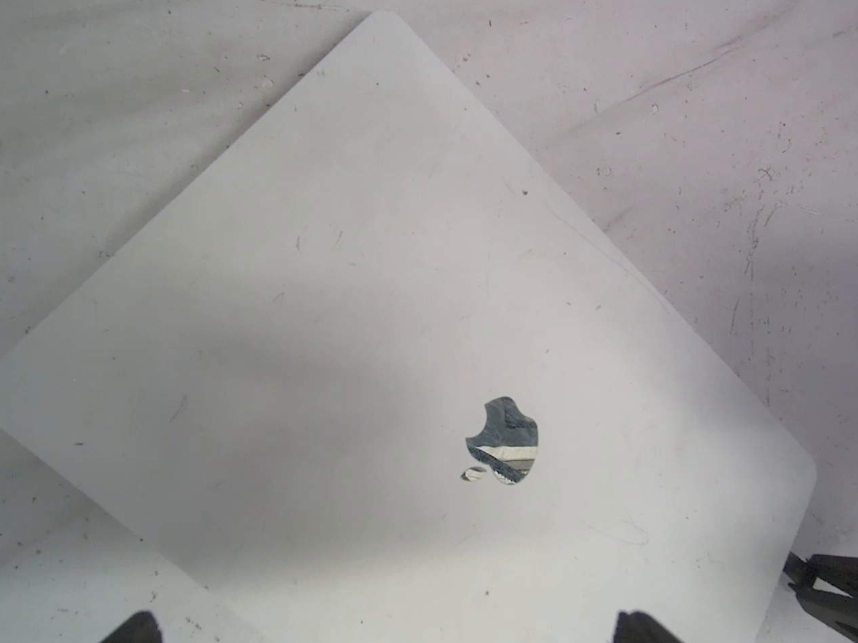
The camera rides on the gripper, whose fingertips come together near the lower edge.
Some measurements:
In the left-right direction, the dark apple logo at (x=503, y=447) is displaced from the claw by 44 millimeters to the right.
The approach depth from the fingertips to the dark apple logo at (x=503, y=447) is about 92 millimeters.
